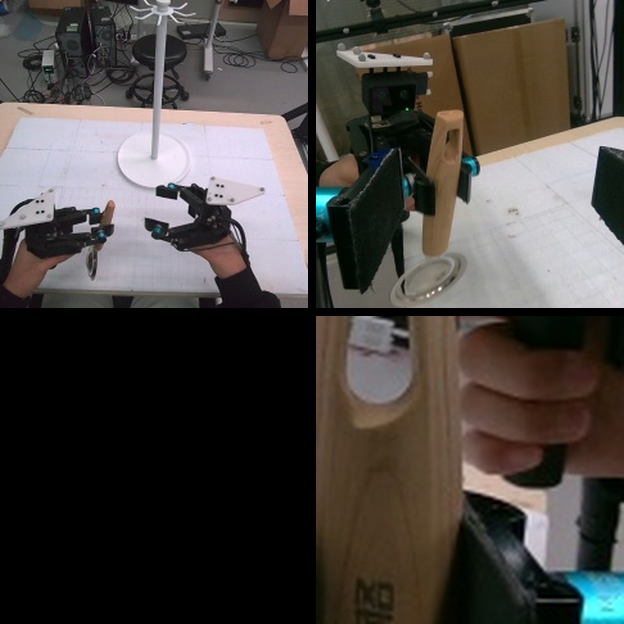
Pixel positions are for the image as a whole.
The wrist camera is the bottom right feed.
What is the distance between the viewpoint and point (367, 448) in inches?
3.01

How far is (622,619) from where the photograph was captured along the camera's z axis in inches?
3.25

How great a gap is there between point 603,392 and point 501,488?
344 mm

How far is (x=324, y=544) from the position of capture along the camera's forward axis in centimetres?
7.6

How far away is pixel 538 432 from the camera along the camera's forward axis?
0.250 metres

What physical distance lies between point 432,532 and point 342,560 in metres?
0.011

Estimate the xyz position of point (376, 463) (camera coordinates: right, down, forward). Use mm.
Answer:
(-11, -1, 76)

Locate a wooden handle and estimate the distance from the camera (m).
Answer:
[373, 547], 0.076 m

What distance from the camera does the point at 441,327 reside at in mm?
79

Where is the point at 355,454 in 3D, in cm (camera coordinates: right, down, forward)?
(-1.3, -0.2, 7.6)

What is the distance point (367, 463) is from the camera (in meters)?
0.076

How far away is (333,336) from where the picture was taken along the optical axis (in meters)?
0.076

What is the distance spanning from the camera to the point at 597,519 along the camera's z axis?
0.330 meters
